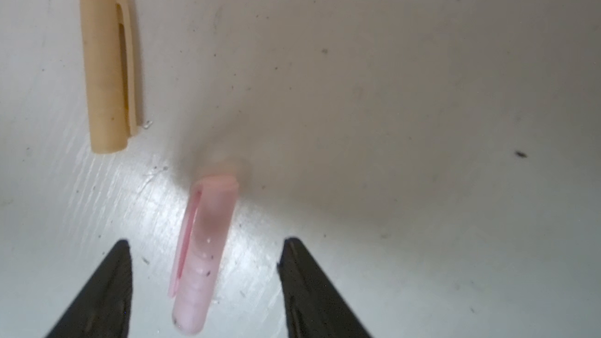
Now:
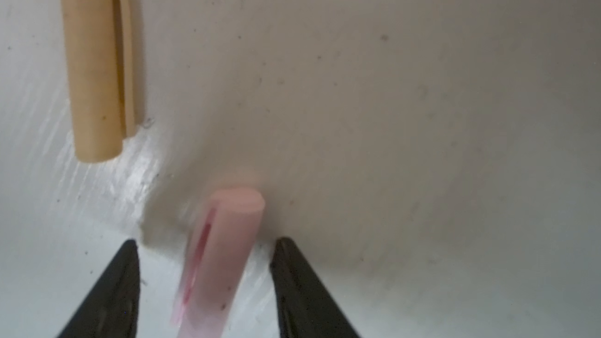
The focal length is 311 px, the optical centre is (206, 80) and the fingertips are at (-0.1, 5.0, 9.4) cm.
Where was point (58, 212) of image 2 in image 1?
[77, 200]
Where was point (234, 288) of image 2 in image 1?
[217, 258]
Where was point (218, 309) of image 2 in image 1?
[204, 275]
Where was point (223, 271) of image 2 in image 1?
[208, 243]
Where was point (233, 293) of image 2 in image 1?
[217, 262]
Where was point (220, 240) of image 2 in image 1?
[204, 219]
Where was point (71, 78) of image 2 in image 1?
[88, 91]
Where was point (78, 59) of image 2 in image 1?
[93, 75]
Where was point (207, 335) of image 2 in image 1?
[197, 300]
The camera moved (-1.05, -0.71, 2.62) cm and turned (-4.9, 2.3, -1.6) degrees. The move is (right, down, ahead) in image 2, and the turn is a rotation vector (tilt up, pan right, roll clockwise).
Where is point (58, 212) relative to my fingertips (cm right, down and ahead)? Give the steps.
Same point in image 1: (77, 200)
Lens distortion: small
With the camera's turn undone = (77, 200) rotated by (4.9, -2.3, 1.6) degrees = (63, 168)
Disparity in y = 168 − 212 = -44 px
Pixels from centre = 168 − 80 = 88 px
Depth = (focal length × move down − pixels from centre × move ahead) / disparity = (311 × (-0.71) − 88 × 2.62) / (-44) = (-220.81 − 230.56) / (-44) = -451.37 / (-44) = 10.3 cm
Right of the camera ≈ -4.9 cm
Down from the camera ≈ 4.1 cm
Offset = (right, down, depth) − fingertips = (-4.9, 4.1, 10.3) − (-0.1, 5.0, 9.4) = (-4.8, -0.9, 0.9) cm
Between the fingers? maybe
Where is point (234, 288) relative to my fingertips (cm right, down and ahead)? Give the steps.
Same point in image 1: (217, 258)
Lens distortion: small
With the camera's turn undone = (217, 258) rotated by (4.9, -2.3, 1.6) degrees = (200, 224)
Disparity in y = 224 − 288 = -64 px
Pixels from centre = 224 − 80 = 144 px
Depth = (focal length × move down − pixels from centre × move ahead) / disparity = (311 × (-0.71) − 144 × 2.62) / (-64) = (-220.81 − 377.28) / (-64) = -598.09 / (-64) = 9.3 cm
Right of the camera ≈ 0.8 cm
Down from the camera ≈ 5.9 cm
Offset = (right, down, depth) − fingertips = (0.8, 5.9, 9.3) − (-0.1, 5.0, 9.4) = (0.9, 0.9, -0.1) cm
Between the fingers? yes
